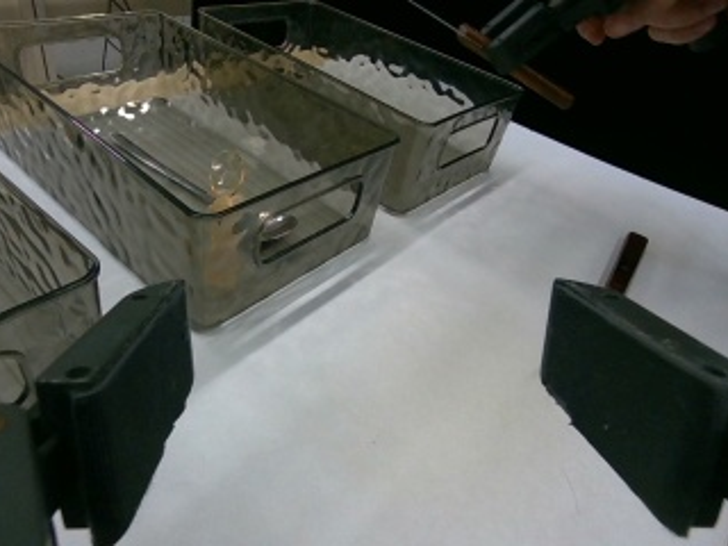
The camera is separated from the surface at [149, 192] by 22.1 centimeters.
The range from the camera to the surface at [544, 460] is 24.4 centimeters.
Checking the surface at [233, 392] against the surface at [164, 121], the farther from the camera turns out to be the surface at [164, 121].
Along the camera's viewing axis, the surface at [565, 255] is 38.9 centimeters out.
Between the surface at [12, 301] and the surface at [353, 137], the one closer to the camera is the surface at [12, 301].
